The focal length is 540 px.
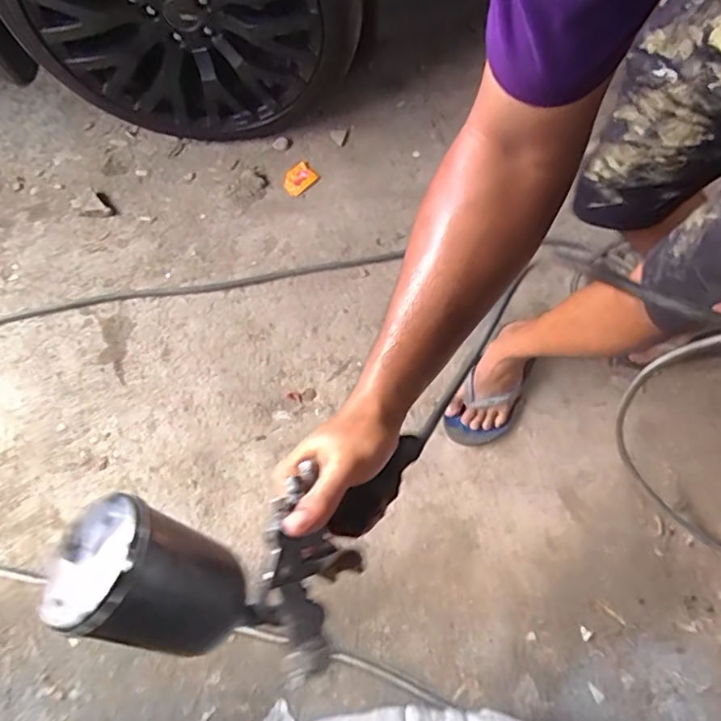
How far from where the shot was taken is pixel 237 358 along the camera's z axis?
116.7 cm

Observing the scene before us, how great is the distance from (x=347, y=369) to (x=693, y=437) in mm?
730

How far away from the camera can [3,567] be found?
3.441 feet

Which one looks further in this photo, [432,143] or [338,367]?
[432,143]

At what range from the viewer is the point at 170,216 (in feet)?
4.293

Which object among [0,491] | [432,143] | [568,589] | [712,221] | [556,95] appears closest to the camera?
[556,95]

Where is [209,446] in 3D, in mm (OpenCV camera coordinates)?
(-308, 176, 1102)

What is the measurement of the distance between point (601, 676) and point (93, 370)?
1174 millimetres

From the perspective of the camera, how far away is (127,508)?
1.083 ft

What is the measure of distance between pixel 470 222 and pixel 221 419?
2.669 feet

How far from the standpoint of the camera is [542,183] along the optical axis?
16.40 inches

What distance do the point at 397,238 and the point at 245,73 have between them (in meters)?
0.478

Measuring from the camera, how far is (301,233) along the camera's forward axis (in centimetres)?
125.9

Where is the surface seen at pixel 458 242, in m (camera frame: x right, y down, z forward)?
(0.078, -0.094, 0.427)

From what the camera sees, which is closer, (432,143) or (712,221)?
(712,221)

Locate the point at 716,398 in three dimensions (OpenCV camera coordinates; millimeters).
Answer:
(758, 82, 1146)

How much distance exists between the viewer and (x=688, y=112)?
1.937 feet

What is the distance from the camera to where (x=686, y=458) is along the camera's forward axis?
3.591 feet

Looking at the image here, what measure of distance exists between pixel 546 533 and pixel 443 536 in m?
0.196

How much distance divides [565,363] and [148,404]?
2.892 ft

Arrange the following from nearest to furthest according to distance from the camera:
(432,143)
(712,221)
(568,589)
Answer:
(712,221) → (568,589) → (432,143)

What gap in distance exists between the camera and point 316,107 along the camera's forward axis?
4.160 ft

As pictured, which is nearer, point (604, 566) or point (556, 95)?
point (556, 95)
